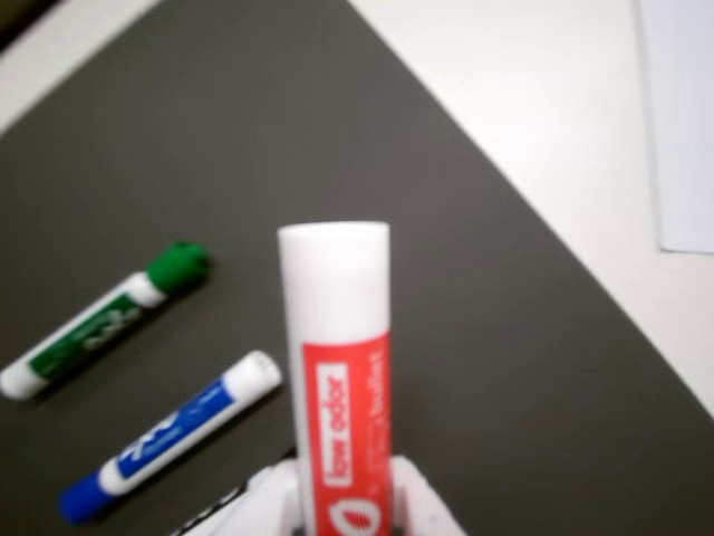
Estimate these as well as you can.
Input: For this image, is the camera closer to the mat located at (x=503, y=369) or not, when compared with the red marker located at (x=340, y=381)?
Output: no
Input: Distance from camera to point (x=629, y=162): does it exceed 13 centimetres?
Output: yes
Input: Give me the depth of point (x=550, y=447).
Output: 0.169 metres
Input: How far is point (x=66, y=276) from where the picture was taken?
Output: 0.226 metres
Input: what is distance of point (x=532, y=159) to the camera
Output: 0.186 metres
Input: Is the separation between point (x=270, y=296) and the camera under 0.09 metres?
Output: no
